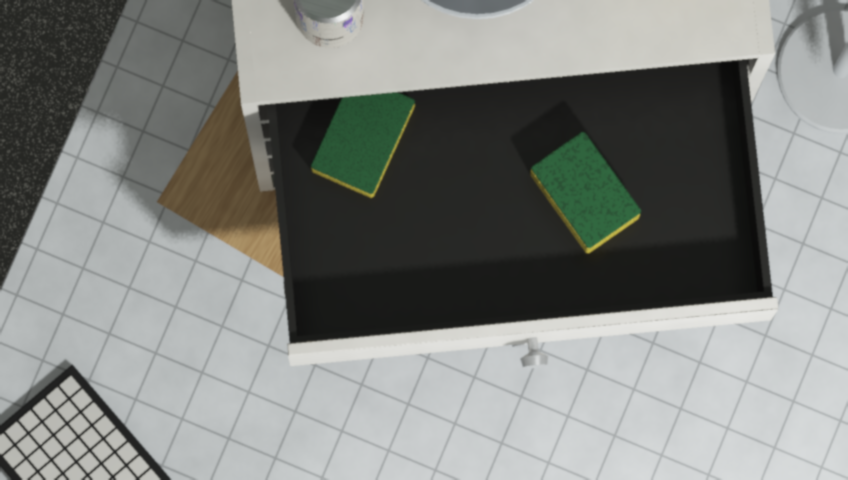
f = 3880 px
Operator: Is the sponge at column 585, row 192 more distant from the camera than 800 cm?
Robot: No.
Operator: Need depth of the spot at column 638, row 341 from the camera. (Unit: centimeters) Just the number.
Robot: 420
Operator: Do you think the spot at column 12, row 134 or the spot at column 526, row 328 is closer to the camera?
Robot: spot at column 526, row 328
Operator: How far is the spot at column 818, row 90 from where the picture was taken? (Unit: centimeters) Just the number.
Robot: 423
